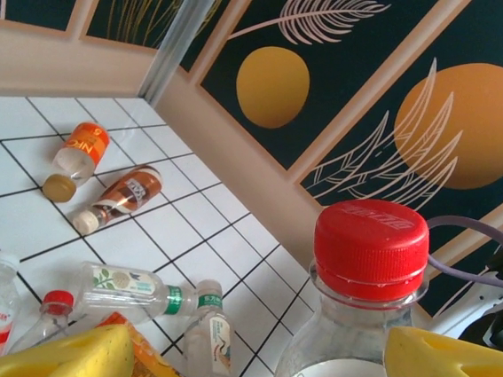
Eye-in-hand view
1. If I poke the red cap at pixel column 371, row 241 on its left side, will it slide toward the centre of the photo?
No.
2. Is a small rightward camera yaw a good way to centre the red-capped bottle at pixel column 368, row 265?
Yes.
